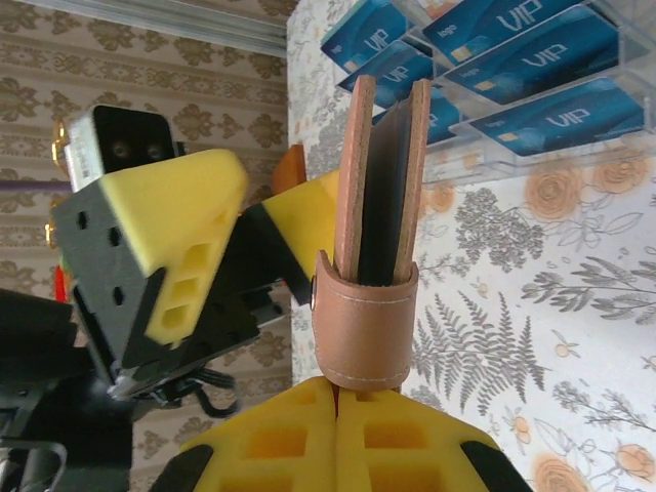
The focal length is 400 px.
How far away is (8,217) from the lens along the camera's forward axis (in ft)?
1.997

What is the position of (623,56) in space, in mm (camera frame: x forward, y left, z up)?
(173, -128, 83)

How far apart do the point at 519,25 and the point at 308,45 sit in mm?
500

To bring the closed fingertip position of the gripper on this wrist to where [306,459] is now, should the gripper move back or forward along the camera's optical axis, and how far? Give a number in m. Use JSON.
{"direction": "back", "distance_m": 0.034}

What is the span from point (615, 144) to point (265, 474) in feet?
0.834

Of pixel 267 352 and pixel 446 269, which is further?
pixel 267 352

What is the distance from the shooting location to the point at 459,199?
0.336m

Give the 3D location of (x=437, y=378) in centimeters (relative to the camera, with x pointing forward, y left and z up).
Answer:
(36.2, -9.6, -12.1)

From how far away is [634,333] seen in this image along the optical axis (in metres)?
0.216

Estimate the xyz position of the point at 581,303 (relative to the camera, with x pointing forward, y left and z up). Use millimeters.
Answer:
(243, -153, -36)

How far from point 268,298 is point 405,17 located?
18.8 centimetres

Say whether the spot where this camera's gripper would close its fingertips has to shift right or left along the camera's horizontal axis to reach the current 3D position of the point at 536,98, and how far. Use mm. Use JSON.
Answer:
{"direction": "right", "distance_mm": 108}

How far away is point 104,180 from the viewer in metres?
0.113

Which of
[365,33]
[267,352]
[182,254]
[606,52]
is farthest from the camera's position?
[267,352]

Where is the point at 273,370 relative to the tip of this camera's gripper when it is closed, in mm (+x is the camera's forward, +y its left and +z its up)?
(666, 111, -201)

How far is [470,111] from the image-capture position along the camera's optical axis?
263mm

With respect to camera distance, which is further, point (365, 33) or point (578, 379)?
point (365, 33)

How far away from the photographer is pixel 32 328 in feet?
0.642

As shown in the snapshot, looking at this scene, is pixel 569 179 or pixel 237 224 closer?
pixel 237 224

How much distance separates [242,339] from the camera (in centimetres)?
18.0

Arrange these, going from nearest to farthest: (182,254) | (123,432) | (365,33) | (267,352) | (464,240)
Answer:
1. (182,254)
2. (123,432)
3. (365,33)
4. (464,240)
5. (267,352)

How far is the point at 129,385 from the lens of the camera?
13.3 cm

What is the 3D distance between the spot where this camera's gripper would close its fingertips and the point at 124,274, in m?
0.068

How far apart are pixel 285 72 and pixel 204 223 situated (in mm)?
782

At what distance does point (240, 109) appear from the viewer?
770 mm

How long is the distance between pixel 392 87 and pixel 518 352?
0.708 feet

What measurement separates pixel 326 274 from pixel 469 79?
21.0cm
